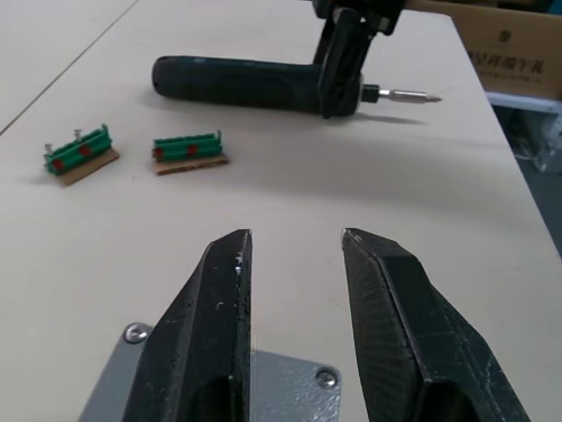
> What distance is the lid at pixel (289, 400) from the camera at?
Its depth is about 136 millimeters.
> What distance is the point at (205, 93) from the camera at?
Its depth is about 359 millimeters.
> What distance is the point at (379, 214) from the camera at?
Its depth is about 288 millimeters.
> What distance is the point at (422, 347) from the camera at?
Its depth is about 63 millimeters.
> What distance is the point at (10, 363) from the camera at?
Its depth is about 194 millimeters.
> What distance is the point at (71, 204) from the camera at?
Its depth is about 275 millimeters.
